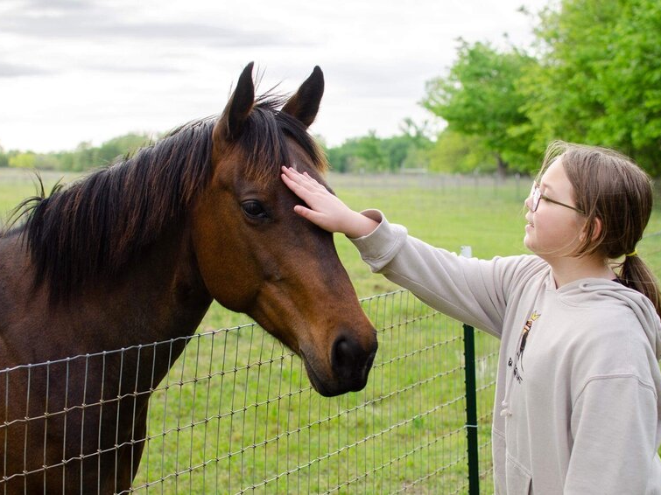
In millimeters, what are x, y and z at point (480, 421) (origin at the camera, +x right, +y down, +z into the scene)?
(1225, 1429, 5512)

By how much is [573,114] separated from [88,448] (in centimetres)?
2524

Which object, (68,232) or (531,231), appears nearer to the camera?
(531,231)

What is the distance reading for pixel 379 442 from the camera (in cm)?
521

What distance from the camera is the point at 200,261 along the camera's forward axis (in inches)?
93.2

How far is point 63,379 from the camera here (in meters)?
2.31

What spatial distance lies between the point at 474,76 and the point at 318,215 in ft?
110

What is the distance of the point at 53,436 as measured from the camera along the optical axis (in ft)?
7.40

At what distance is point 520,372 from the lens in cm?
205

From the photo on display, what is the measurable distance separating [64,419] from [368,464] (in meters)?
2.92

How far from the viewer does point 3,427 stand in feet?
7.28

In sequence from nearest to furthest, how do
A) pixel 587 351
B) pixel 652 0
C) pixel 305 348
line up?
pixel 587 351 < pixel 305 348 < pixel 652 0

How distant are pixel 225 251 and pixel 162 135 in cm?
65

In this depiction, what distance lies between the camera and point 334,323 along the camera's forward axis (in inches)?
81.3

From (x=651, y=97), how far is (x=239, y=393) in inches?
645

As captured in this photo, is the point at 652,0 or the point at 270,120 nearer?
the point at 270,120

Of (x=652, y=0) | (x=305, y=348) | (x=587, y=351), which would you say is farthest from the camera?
(x=652, y=0)

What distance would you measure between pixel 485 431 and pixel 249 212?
3.74 m

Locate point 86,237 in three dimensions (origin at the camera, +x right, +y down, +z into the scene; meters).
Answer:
(-0.89, -0.04, 2.45)

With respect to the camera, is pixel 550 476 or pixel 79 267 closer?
pixel 550 476

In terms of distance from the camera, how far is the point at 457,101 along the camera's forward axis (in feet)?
108

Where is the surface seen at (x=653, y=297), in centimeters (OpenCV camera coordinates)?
(97, 15, 203)

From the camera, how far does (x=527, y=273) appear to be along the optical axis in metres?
2.32
